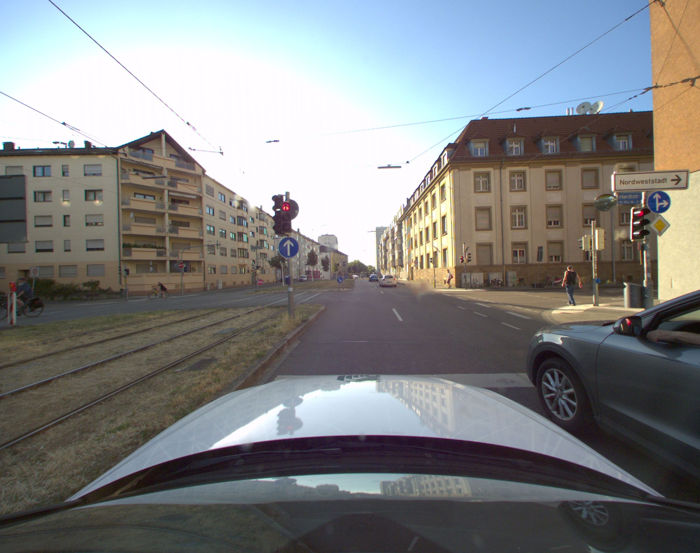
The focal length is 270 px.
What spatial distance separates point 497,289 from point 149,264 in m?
37.7

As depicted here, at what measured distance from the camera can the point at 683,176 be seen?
6.72 meters

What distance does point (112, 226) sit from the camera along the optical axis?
1188 inches

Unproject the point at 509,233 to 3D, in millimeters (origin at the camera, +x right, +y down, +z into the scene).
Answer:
(15022, -4005, 24505)

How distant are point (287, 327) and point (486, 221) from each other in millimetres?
23828

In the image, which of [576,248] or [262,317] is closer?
[262,317]

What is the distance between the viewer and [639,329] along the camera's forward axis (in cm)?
186

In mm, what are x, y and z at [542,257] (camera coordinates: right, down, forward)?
(17967, -1766, 24220)

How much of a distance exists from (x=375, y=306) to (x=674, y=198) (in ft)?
34.1

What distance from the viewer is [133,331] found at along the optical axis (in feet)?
25.7

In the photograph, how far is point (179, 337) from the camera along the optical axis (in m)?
6.69

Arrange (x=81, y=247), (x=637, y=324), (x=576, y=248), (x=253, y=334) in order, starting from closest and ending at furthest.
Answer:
(x=637, y=324) → (x=253, y=334) → (x=576, y=248) → (x=81, y=247)

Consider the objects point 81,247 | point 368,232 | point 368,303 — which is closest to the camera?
point 368,303

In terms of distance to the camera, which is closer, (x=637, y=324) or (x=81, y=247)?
(x=637, y=324)

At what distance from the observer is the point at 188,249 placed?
35057 millimetres

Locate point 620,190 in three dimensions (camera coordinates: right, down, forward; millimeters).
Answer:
(7263, -2267, 6942)

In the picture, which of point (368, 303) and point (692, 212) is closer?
point (692, 212)

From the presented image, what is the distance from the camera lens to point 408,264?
4624 cm

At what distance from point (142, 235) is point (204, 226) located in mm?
7411

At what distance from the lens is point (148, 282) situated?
30.4 metres

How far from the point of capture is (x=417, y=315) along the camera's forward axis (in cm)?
959

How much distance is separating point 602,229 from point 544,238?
15927mm

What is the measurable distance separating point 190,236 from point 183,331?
30.3 meters
